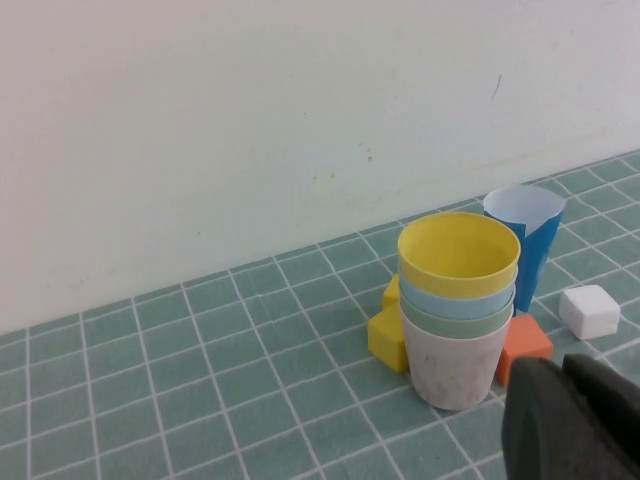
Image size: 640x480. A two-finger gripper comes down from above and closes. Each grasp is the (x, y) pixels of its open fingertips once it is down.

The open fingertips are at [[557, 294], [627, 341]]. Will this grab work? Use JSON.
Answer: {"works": true}

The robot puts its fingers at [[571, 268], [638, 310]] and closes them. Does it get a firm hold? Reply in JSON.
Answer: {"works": false, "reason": "misses"}

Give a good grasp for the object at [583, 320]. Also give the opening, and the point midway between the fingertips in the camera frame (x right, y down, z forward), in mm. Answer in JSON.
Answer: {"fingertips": [[555, 326], [621, 313]], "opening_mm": 61, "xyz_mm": [232, 64, 534]}

